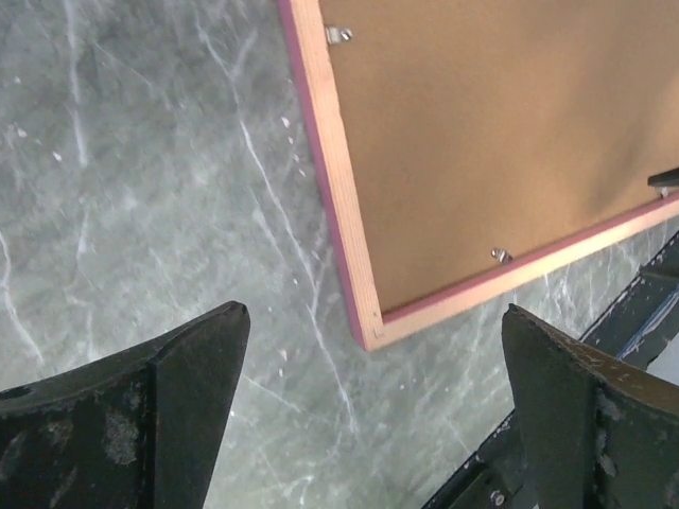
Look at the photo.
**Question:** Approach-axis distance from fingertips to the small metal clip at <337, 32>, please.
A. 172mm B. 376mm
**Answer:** A

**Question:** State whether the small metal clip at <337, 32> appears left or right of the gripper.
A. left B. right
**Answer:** A

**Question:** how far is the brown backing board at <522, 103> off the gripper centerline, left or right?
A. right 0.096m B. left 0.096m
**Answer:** A

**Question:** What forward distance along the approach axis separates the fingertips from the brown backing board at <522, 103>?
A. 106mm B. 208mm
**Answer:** B

